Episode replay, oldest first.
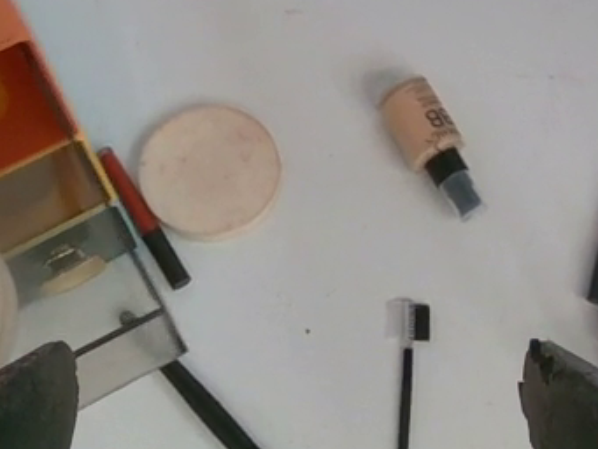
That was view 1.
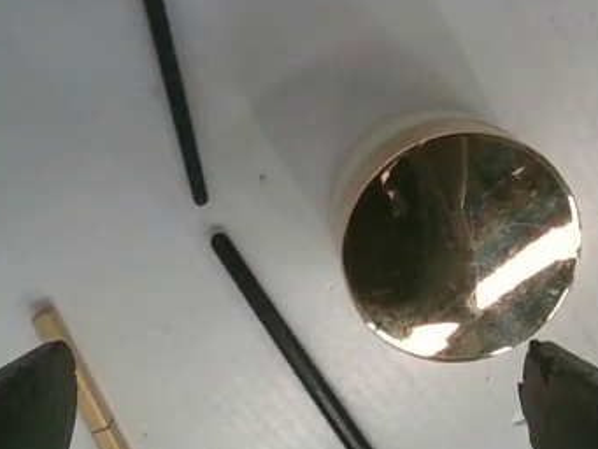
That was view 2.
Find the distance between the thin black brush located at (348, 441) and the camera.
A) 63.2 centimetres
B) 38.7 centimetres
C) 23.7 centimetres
C) 23.7 centimetres
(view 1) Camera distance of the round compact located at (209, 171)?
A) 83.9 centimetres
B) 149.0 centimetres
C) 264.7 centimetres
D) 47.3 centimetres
D) 47.3 centimetres
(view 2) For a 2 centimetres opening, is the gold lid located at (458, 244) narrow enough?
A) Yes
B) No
B) No
